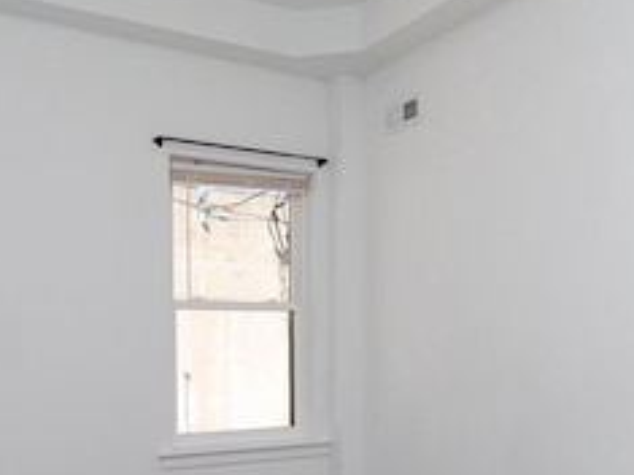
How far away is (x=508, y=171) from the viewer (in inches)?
134

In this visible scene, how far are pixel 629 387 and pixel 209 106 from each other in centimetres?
248

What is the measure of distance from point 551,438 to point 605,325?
1.71 ft

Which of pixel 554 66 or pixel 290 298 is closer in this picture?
pixel 554 66

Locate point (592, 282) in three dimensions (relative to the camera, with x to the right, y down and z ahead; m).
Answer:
(1.03, 0.18, 2.95)

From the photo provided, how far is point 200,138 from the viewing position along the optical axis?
4.10 metres

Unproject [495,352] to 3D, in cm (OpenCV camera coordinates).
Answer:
(78, 51, 337)

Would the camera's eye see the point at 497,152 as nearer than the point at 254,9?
Yes

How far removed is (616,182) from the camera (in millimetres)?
2901

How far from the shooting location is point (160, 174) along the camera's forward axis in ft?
13.0

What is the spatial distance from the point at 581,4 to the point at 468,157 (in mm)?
795

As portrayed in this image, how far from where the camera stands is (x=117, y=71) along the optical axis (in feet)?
12.9

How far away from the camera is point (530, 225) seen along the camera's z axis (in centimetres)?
327

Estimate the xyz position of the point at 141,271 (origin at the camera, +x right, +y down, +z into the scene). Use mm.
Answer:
(-855, 183, 3860)

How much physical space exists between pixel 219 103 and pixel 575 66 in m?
1.83

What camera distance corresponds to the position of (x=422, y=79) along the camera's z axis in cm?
402

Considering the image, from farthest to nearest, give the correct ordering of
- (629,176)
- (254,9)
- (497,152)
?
(254,9) → (497,152) → (629,176)

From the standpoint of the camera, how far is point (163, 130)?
4009 mm

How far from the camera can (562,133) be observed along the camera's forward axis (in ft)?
10.4

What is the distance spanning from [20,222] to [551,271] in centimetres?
232

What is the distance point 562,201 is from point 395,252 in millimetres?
1155

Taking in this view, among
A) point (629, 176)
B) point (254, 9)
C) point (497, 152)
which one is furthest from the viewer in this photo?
point (254, 9)
